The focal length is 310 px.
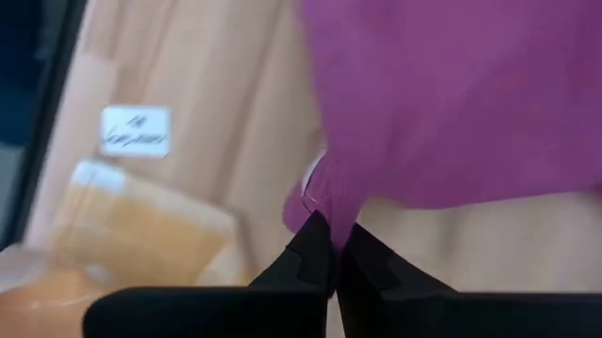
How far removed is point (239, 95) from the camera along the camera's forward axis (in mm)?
210

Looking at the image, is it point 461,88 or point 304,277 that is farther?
point 461,88

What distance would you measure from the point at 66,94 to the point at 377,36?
0.734 ft

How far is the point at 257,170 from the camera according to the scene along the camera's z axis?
0.21 meters

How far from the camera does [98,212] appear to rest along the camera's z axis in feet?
0.72

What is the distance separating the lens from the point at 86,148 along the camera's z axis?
0.22m

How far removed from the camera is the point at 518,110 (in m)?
0.19

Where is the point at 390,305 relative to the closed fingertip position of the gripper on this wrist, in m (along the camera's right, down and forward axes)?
(0.005, 0.006, -0.055)

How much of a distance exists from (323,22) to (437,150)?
11.4cm

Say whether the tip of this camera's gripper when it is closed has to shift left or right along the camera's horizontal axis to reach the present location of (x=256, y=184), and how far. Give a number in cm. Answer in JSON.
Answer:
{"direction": "left", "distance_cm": 4.3}

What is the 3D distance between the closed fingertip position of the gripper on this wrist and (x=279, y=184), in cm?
10.4

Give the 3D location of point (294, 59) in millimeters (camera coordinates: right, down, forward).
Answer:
(-6, -76, 206)

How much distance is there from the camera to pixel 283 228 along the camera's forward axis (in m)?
0.21

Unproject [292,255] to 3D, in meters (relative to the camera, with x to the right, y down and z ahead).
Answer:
(-0.003, 0.020, 0.070)

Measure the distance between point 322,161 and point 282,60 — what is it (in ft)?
0.24

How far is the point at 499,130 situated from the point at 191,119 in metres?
0.21

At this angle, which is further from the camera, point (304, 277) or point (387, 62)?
point (387, 62)

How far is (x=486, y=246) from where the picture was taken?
20.1 cm

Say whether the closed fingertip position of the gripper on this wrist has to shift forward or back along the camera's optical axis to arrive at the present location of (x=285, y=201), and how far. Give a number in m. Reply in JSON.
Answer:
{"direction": "forward", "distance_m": 0.100}

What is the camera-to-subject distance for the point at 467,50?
0.19 m

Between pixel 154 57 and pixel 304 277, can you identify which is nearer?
pixel 304 277

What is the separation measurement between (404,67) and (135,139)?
192 mm

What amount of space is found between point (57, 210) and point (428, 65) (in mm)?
280

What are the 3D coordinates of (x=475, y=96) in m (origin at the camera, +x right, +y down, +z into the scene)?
(0.110, -0.048, 0.192)

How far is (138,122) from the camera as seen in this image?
0.705ft
